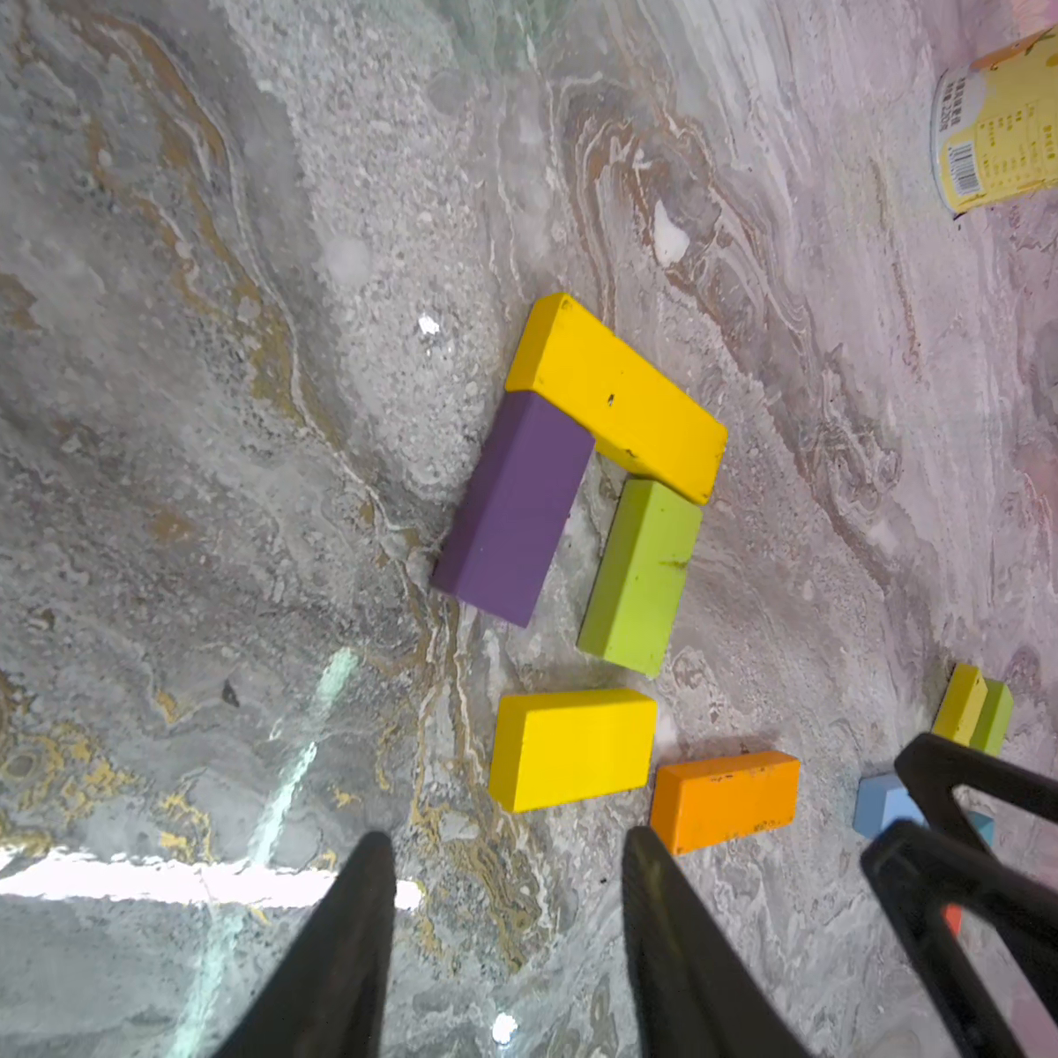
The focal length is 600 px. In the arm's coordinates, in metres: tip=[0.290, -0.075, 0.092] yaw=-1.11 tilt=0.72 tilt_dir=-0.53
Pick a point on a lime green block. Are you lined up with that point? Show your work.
Lime green block: pixel (654, 526)
Where the gripper would land if lowered vertically: (334, 696)
Error right in the image ≈ 0.108 m
Error up in the image ≈ 0.038 m
Image right, in the arm's axes = (cos(yaw), sin(yaw)) = (cos(-1.11), sin(-1.11)) = (0.445, -0.896)
Image up, in the arm's axes = (-sin(yaw), cos(yaw)) = (0.896, 0.445)
Move = error right × image right + error up × image up = 0.108 × (0.445, -0.896) + 0.038 × (0.896, 0.445) = (0.082, -0.080) m
Target = tip + move = (0.290, -0.075) + (0.082, -0.080) = (0.372, -0.155) m
Length of the move = √(0.082² + (-0.080)²) = 0.115 m
Lined up (within 0.02 m)? 0.115 ≥ 0.02, so no
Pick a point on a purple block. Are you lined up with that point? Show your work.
Purple block: pixel (513, 512)
Where the gripper would land if lowered vertically: (334, 696)
Error right in the image ≈ 0.048 m
Error up in the image ≈ 0.045 m
Image right, in the arm's axes = (cos(yaw), sin(yaw)) = (cos(-1.11), sin(-1.11)) = (0.445, -0.896)
Image up, in the arm's axes = (-sin(yaw), cos(yaw)) = (0.896, 0.445)
Move = error right × image right + error up × image up = 0.048 × (0.445, -0.896) + 0.045 × (0.896, 0.445) = (0.062, -0.023) m
Target = tip + move = (0.290, -0.075) + (0.062, -0.023) = (0.352, -0.098) m
Length of the move = √(0.062² + (-0.023)²) = 0.066 m
Lined up (within 0.02 m)? 0.066 ≥ 0.02, so no
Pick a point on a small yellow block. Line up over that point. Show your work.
Small yellow block: pixel (572, 743)
Where the gripper would land if lowered vertically: (334, 696)
Error right in the image ≈ 0.072 m
Error up in the image ≈ -0.027 m
Image right, in the arm's axes = (cos(yaw), sin(yaw)) = (cos(-1.11), sin(-1.11)) = (0.445, -0.896)
Image up, in the arm's axes = (-sin(yaw), cos(yaw)) = (0.896, 0.445)
Move = error right × image right + error up × image up = 0.072 × (0.445, -0.896) + (-0.027) × (0.896, 0.445) = (0.008, -0.077) m
Target = tip + move = (0.290, -0.075) + (0.008, -0.077) = (0.298, -0.152) m
Length of the move = √(0.008² + (-0.077)²) = 0.077 m
Lined up before the move (within 0.02 m)? 0.077 ≥ 0.02, so no
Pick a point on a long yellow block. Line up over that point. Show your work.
Long yellow block: pixel (578, 365)
Where the gripper would land if lowered vertically: (334, 696)
Error right in the image ≈ 0.072 m
Error up in the image ≈ 0.086 m
Image right, in the arm's axes = (cos(yaw), sin(yaw)) = (cos(-1.11), sin(-1.11)) = (0.445, -0.896)
Image up, in the arm's axes = (-sin(yaw), cos(yaw)) = (0.896, 0.445)
Move = error right × image right + error up × image up = 0.072 × (0.445, -0.896) + 0.086 × (0.896, 0.445) = (0.109, -0.026) m
Target = tip + move = (0.290, -0.075) + (0.109, -0.026) = (0.399, -0.101) m
Length of the move = √(0.109² + (-0.026)²) = 0.112 m
Lined up before the move (within 0.02 m)? 0.112 ≥ 0.02, so no
